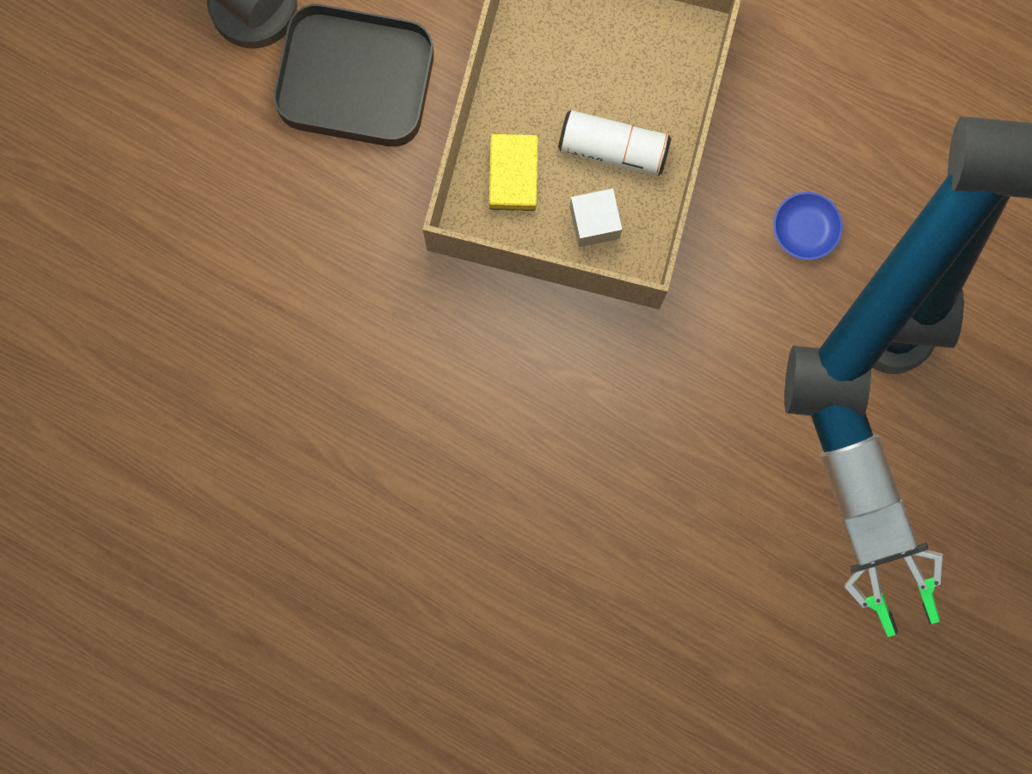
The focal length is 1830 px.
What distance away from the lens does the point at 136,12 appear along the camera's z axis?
2.339 meters

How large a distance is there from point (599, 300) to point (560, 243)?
0.087 metres

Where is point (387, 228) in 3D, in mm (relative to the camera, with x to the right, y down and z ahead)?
(-161, -199, 2302)

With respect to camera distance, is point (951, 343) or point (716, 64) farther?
point (716, 64)

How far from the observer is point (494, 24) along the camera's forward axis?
233.5cm

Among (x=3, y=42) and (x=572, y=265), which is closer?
(x=572, y=265)

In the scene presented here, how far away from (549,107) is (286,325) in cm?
43.2

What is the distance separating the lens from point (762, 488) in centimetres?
225.9

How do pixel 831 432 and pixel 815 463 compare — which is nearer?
pixel 831 432

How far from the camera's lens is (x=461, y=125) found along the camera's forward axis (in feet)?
7.410

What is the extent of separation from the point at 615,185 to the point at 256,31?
1.607ft

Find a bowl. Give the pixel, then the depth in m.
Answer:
(807,225), 2.299 m

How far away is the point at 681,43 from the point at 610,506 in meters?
0.597

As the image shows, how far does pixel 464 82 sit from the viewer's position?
220.4 centimetres

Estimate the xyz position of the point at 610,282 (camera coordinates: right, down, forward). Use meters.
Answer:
(0.113, -0.126, 2.203)

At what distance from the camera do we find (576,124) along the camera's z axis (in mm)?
2263

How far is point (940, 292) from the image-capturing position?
202.3cm

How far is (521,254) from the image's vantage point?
85.72 inches

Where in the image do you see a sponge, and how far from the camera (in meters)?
(513, 172), 2.278 meters
